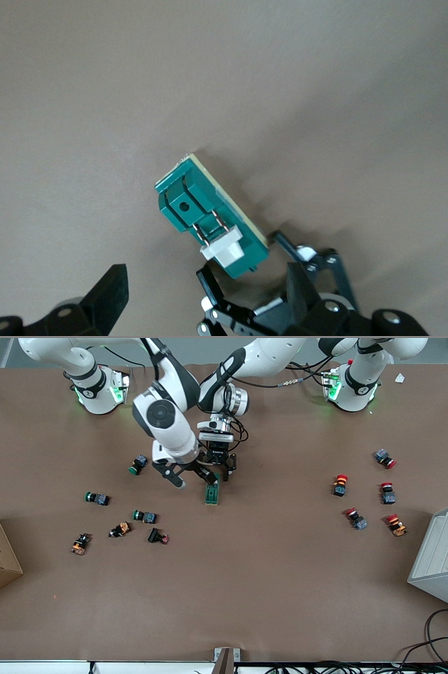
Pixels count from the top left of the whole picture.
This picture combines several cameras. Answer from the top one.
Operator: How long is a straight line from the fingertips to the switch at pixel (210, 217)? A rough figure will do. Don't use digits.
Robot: Eight centimetres
